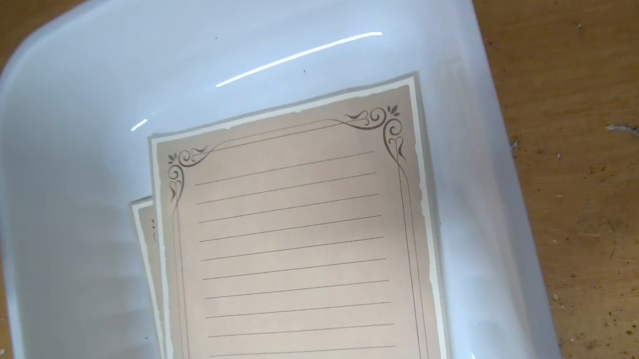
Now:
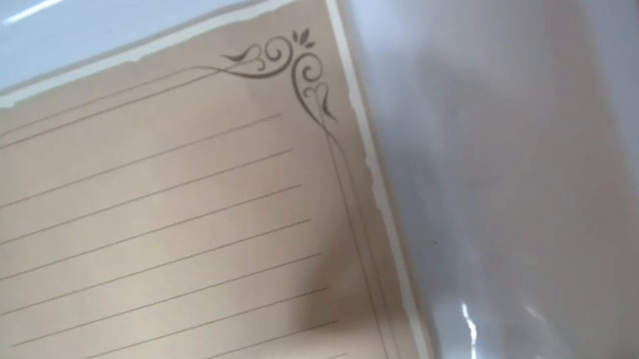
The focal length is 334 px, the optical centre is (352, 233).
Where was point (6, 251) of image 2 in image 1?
[213, 201]
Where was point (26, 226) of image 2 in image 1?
[226, 188]
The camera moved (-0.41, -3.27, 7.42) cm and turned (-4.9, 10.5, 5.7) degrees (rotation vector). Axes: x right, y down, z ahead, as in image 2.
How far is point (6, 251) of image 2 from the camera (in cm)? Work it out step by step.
In image 1: (213, 201)
Lens distortion: small
Corrected for the turn = (213, 201) rotated by (4.9, -10.5, -5.7) degrees = (128, 186)
Disparity in x = 128 - 6 = 122 px
Pixels from centre = 128 - 352 = -224 px
Depth = (focal length * move right - pixels from centre * move ahead) / disparity = (334 * (-0.41) - (-224) * 7.42) / 122 = (-136.94 - (-1662.08)) / 122 = 1525.14 / 122 = 12.5 cm
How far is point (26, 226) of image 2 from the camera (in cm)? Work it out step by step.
In image 1: (226, 188)
Lens distortion: small
Corrected for the turn = (226, 188) rotated by (4.9, -10.5, -5.7) degrees = (141, 170)
Disparity in x = 141 - 26 = 115 px
Pixels from centre = 141 - 352 = -211 px
Depth = (focal length * move right - pixels from centre * move ahead) / disparity = (334 * (-0.41) - (-211) * 7.42) / 115 = (-136.94 - (-1565.62)) / 115 = 1428.68 / 115 = 12.4 cm
